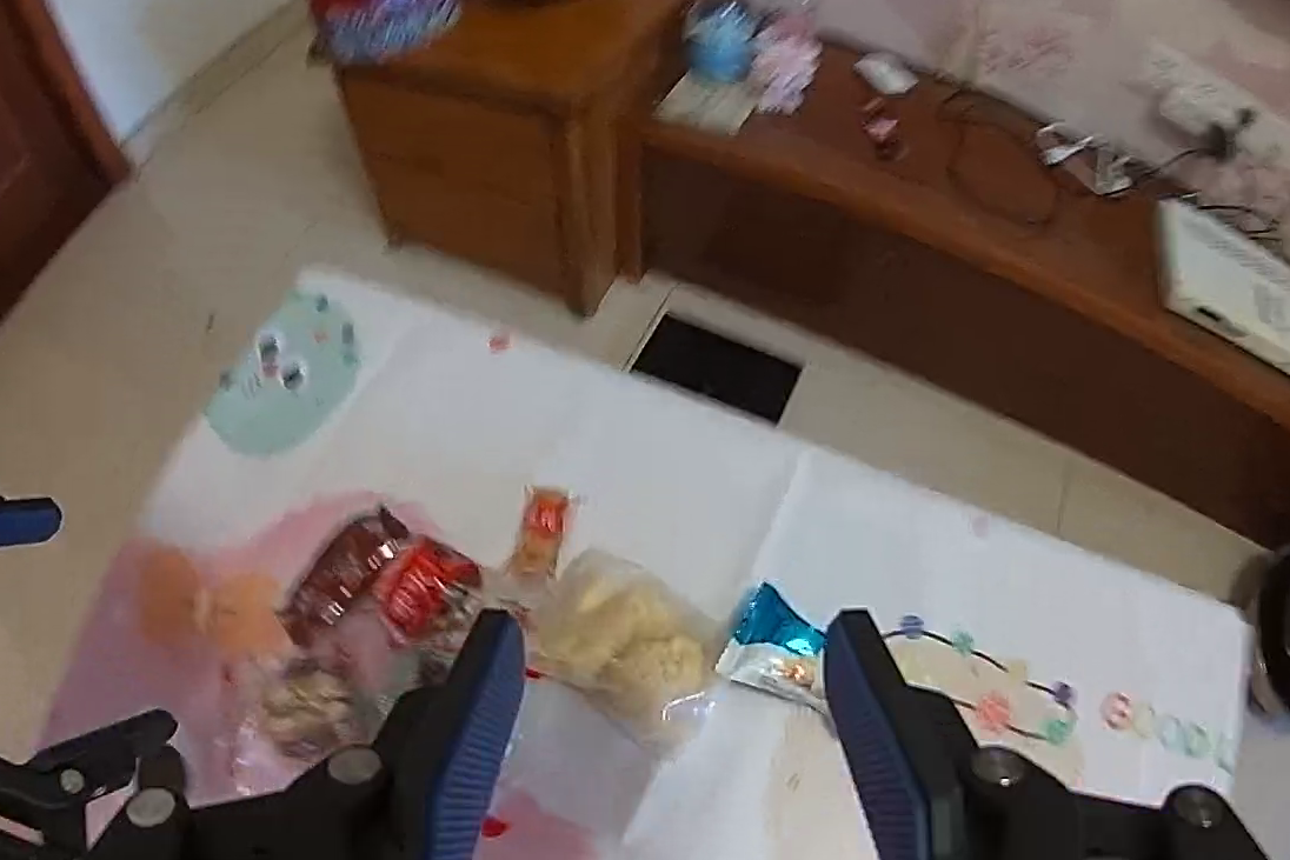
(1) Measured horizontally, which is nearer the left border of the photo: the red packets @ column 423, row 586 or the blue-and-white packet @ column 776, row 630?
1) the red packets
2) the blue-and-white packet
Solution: 1
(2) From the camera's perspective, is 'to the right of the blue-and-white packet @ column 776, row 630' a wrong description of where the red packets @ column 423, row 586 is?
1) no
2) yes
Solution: 2
